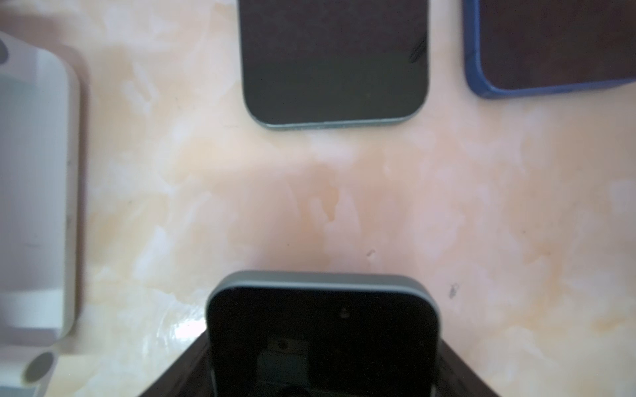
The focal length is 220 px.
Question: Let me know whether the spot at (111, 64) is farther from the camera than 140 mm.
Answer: no

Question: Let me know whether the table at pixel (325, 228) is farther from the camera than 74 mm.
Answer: yes

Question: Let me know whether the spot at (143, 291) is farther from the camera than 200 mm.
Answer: no

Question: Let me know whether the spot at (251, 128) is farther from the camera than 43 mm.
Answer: yes

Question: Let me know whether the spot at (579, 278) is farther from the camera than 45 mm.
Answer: yes

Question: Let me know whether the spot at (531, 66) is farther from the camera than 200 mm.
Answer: no

